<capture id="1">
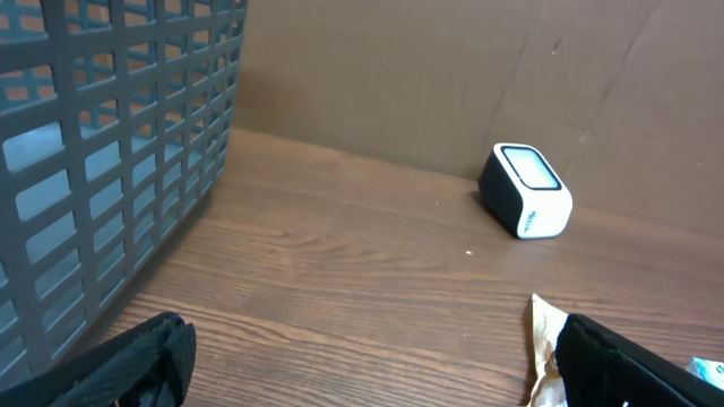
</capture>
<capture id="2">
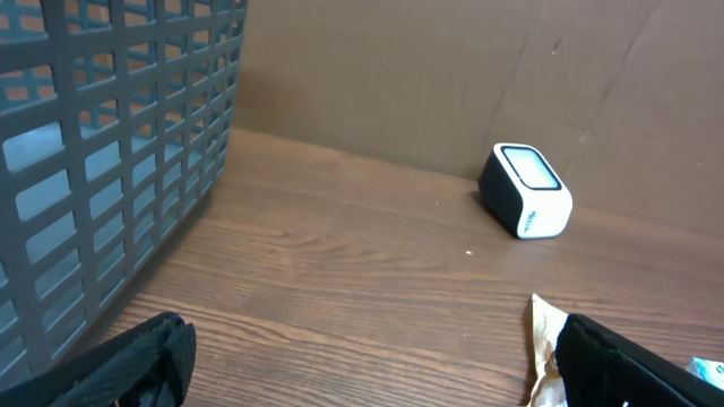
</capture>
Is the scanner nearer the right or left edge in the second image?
right
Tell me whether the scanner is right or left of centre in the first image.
right
